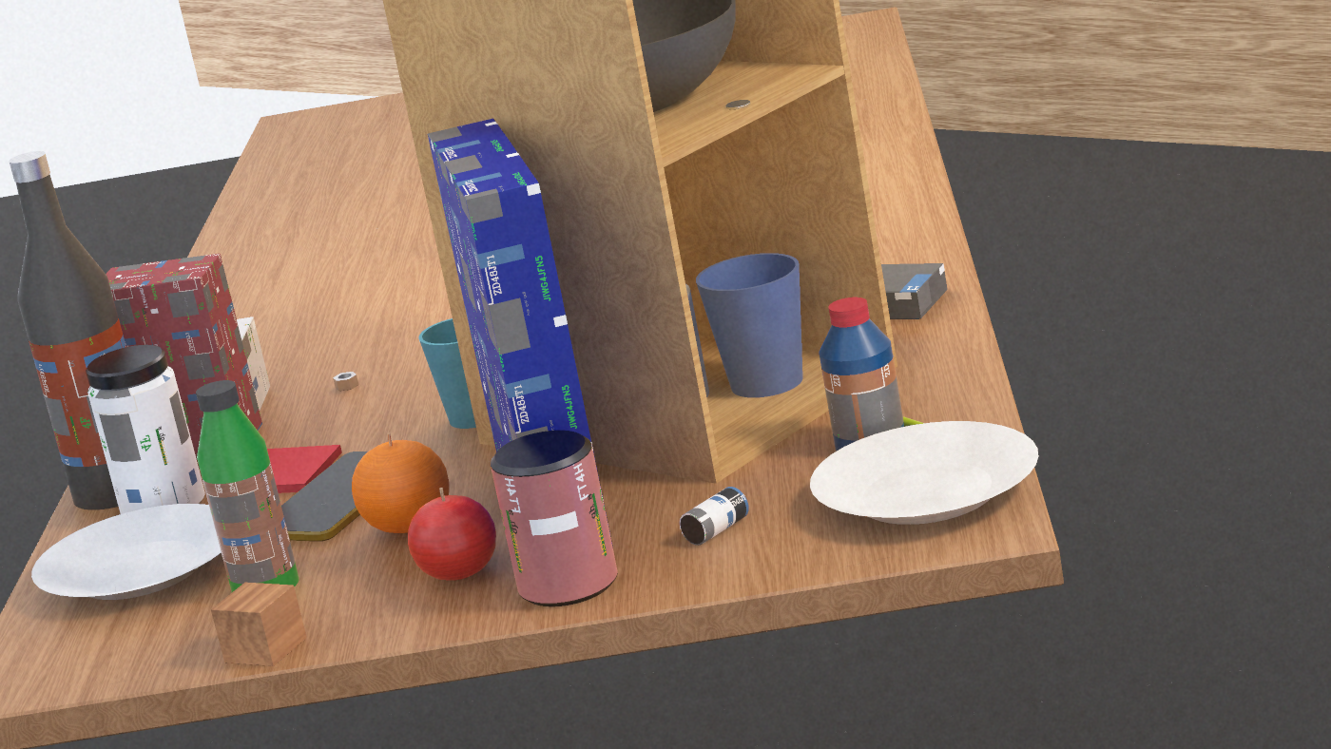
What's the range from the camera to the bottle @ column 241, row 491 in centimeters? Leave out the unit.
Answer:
210
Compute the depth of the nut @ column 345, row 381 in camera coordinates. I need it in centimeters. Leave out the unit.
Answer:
253
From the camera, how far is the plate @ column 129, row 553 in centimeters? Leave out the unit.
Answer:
225
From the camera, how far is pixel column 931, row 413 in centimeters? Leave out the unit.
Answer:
223
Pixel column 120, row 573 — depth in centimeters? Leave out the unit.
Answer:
221
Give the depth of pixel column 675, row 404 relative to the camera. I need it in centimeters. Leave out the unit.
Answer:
218
